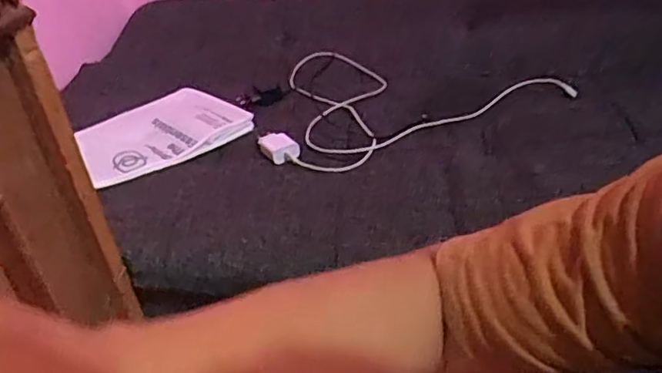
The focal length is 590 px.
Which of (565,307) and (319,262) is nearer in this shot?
(565,307)

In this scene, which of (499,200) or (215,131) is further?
(215,131)

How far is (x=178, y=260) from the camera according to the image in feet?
2.331

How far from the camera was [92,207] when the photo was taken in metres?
0.661

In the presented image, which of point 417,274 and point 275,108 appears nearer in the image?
point 417,274

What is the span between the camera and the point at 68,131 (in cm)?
60.0

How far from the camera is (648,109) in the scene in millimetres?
889

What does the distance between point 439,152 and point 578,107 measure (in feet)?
0.975

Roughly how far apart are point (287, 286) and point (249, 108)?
719mm

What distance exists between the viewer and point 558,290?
1.101 feet

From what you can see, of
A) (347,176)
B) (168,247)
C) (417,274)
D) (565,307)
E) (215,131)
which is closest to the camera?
(565,307)

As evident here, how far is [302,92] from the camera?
1.058 meters

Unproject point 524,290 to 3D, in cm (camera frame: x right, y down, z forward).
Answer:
(11.3, 6.1, 34.4)

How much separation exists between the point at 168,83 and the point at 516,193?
0.866 m

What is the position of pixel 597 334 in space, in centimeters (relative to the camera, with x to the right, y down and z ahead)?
(14.7, 8.1, 32.5)

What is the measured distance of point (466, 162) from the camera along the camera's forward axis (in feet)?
2.801

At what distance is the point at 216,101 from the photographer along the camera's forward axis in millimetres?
1040

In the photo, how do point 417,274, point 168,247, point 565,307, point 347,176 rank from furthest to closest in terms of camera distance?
point 347,176 > point 168,247 > point 417,274 > point 565,307

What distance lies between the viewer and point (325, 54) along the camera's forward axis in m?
1.142

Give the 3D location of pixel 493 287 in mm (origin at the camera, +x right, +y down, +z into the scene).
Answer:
(98, 60, 355)

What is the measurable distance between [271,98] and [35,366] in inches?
33.87

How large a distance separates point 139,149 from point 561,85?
713 millimetres

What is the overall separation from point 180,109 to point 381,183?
41.9cm
